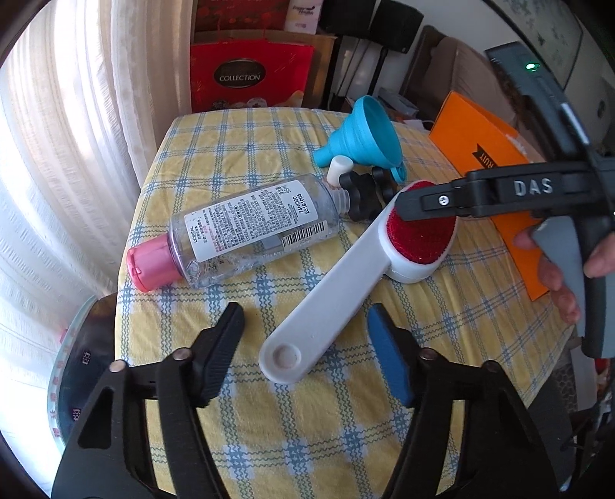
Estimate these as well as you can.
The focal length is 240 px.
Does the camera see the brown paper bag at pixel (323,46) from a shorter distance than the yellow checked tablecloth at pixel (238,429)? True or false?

False.

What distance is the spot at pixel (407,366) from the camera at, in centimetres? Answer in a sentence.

The estimated depth of the spot at pixel (407,366) from the camera is 7.0 cm.

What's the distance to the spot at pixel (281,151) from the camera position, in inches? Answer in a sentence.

Seen from the camera, the spot at pixel (281,151) lies at a depth of 8.2 in.

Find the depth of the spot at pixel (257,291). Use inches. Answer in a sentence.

Relative to the camera, the spot at pixel (257,291) sits at a depth of 5.2 in.

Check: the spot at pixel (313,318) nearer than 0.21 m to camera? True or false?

True.

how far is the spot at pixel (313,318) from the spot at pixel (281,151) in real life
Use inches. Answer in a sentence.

Taking depth into account, the spot at pixel (281,151) and the spot at pixel (313,318) are 6.3 in apart.

